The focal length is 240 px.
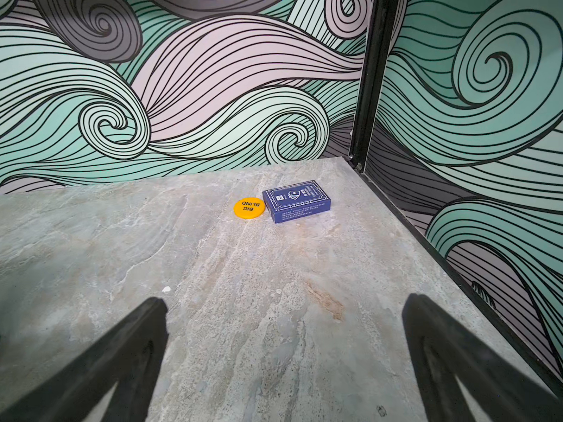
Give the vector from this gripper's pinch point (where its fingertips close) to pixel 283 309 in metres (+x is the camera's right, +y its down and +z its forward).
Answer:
(0.001, 0.049, 0.160)

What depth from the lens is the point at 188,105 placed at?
0.43m

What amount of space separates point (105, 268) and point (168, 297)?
0.356 ft

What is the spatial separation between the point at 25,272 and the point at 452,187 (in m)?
0.57

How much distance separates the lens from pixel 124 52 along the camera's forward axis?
0.38m

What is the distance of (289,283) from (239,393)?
116 millimetres

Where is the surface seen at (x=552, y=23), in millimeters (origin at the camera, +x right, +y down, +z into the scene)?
(237, -153, 205)

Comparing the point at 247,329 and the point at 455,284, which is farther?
the point at 455,284

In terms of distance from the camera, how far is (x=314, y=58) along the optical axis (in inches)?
17.16

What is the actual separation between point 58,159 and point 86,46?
18.5cm

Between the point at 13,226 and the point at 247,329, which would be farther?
the point at 13,226

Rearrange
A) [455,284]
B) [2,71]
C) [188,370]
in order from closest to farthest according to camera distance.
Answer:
[188,370]
[455,284]
[2,71]

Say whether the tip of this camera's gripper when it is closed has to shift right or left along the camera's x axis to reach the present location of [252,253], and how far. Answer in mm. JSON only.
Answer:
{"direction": "left", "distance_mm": 40}

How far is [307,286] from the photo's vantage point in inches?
11.02

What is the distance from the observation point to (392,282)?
0.29 m

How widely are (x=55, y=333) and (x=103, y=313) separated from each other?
0.04 m

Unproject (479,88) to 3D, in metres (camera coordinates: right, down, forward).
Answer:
(0.230, -0.133, 0.275)

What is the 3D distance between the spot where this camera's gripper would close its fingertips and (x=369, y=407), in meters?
0.14

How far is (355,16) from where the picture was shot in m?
0.41

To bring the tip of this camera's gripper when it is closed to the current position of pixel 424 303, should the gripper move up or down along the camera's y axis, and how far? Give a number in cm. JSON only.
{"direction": "up", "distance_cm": 2.2}

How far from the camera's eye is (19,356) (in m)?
0.22

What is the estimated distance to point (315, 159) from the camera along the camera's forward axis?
0.53 metres

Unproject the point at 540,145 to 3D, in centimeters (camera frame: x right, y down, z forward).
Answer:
(24.7, -5.9, 22.5)

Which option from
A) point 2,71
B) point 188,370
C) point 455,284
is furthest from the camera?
point 2,71

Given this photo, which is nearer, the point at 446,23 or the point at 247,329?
the point at 247,329

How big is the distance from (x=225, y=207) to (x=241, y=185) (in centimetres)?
7.9

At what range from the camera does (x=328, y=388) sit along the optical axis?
7.67 inches
